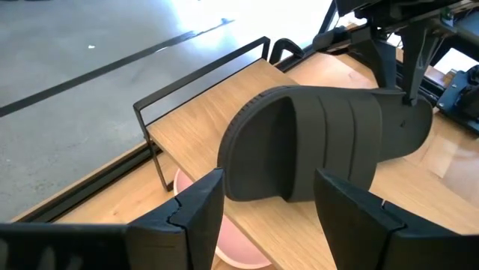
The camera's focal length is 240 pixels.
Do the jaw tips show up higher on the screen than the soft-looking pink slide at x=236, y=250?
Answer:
Yes.
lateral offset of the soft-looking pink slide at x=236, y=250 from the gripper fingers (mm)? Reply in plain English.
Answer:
17mm left to line up with the soft-looking pink slide at x=236, y=250.
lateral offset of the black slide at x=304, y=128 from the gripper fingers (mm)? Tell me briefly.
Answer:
35mm right to line up with the black slide at x=304, y=128.
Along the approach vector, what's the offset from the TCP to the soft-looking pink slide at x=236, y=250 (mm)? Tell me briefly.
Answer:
153mm in the pointing direction.
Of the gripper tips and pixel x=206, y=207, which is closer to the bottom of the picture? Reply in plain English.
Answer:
Pixel x=206, y=207 is closer to the bottom edge than the gripper tips.
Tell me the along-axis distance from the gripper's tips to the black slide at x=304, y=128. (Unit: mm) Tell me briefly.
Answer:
71mm in the pointing direction.
